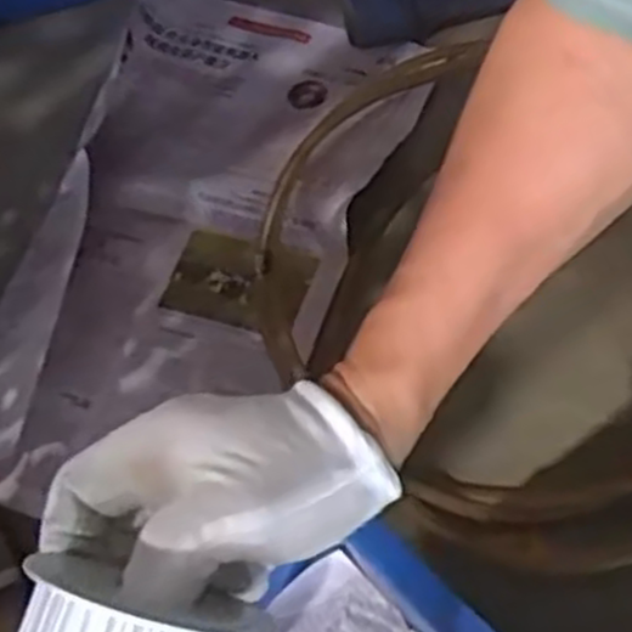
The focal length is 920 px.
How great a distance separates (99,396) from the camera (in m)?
0.768

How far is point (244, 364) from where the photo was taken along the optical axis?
76.5 centimetres

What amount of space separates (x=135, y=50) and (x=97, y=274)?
0.813ft

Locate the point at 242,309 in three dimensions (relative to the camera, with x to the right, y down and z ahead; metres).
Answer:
(-0.060, -0.007, 0.778)

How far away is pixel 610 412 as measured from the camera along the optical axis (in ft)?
2.263

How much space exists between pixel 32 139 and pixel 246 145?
0.212 meters

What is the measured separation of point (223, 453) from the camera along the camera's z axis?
33.5 cm

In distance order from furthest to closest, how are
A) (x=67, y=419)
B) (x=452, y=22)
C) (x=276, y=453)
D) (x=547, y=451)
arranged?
(x=452, y=22) → (x=67, y=419) → (x=547, y=451) → (x=276, y=453)

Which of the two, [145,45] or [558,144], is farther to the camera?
[145,45]

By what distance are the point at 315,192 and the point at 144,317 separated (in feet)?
0.578

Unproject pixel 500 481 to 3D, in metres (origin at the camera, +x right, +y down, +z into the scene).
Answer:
(0.135, 0.119, 0.678)

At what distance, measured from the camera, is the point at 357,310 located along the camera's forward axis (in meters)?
0.760

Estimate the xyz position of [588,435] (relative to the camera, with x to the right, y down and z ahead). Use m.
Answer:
(0.203, 0.088, 0.683)

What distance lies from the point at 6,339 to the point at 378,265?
0.298 meters

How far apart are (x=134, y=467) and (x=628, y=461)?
1.412 feet

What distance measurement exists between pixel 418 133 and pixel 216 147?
0.608ft

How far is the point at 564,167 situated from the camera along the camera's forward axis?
352mm

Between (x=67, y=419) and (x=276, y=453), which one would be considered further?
(x=67, y=419)

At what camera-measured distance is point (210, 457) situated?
1.097 feet

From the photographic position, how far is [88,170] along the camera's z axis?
31.63 inches

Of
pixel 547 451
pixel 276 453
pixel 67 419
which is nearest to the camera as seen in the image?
pixel 276 453

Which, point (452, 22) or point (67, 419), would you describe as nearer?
point (67, 419)

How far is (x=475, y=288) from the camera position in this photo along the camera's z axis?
0.361 meters
